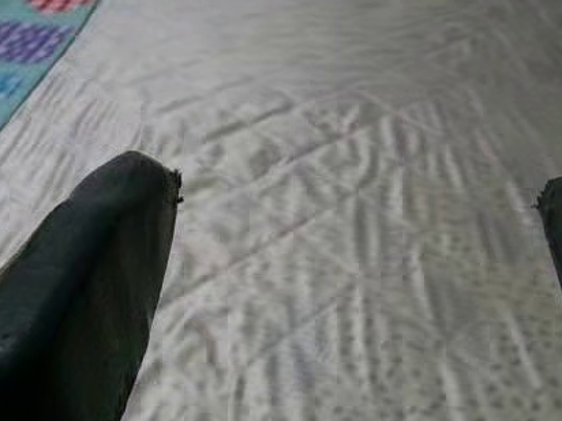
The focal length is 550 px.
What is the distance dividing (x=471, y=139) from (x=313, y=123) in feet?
0.732

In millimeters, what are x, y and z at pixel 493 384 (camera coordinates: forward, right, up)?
(475, 182, -149)

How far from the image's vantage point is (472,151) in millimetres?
730

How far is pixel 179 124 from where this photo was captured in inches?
29.15

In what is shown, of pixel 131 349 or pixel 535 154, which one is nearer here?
pixel 131 349

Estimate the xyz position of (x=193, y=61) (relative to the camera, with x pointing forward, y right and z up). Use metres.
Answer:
(0.871, -0.140, 0.237)

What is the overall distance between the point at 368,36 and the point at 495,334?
0.642m

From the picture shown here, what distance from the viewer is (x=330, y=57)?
0.908m

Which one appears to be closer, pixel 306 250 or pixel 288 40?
pixel 306 250

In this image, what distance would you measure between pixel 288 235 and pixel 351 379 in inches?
6.92

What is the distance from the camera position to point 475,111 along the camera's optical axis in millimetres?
809

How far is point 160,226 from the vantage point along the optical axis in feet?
0.311

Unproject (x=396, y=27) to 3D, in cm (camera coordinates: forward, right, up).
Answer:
(102.3, 22.2, 35.1)

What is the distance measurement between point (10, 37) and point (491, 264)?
0.800m

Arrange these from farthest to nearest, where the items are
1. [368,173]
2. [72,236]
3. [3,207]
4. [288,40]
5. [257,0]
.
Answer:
1. [257,0]
2. [288,40]
3. [368,173]
4. [3,207]
5. [72,236]

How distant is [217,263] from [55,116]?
34.2 centimetres

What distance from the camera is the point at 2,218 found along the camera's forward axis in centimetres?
59.6

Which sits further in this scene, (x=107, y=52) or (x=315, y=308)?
(x=107, y=52)

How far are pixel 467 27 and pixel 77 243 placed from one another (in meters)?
1.114

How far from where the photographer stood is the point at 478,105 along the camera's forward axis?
0.824m

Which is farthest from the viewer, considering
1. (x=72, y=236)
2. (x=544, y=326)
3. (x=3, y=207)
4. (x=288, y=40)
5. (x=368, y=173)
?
(x=288, y=40)

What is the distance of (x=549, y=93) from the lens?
871 mm

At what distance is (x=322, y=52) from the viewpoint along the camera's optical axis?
3.030ft
